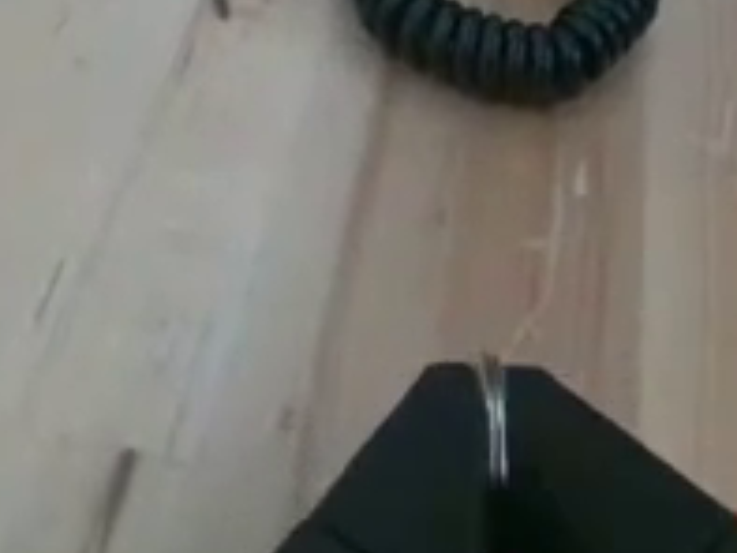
Tell me if the surface at (592, 517) is farther away than the surface at (473, 184). no
What is the direct line distance between the surface at (20, 229) and the surface at (398, 61)? roughly 0.054 m
From the camera's point of view, is the surface at (398, 61) or the surface at (20, 229) farther away? the surface at (398, 61)
